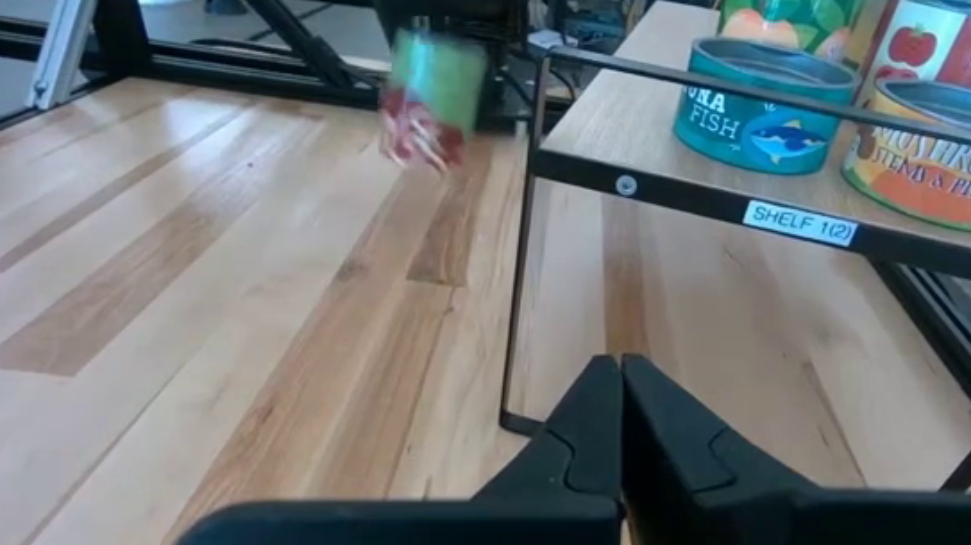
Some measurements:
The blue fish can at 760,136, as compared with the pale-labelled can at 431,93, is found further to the right in the image.
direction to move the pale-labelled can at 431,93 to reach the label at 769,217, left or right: right
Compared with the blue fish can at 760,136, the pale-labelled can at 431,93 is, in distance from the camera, farther.
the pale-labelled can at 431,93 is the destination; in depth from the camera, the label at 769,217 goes farther
